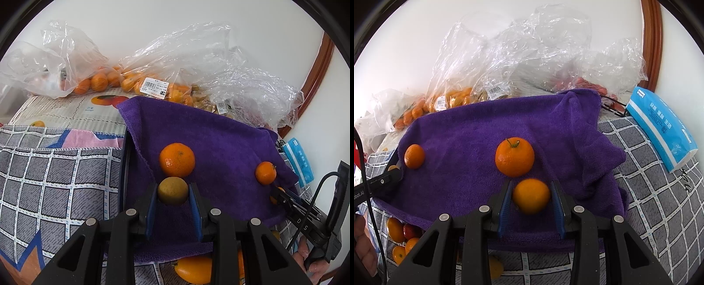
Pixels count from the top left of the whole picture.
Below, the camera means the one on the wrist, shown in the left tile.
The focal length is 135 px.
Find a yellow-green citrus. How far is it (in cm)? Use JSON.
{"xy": [173, 190], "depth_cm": 10.3}
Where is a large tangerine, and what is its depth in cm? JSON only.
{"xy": [177, 159], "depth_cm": 14.2}
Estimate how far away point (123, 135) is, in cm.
18.1
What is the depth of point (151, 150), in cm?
17.3
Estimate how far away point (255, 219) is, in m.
0.065
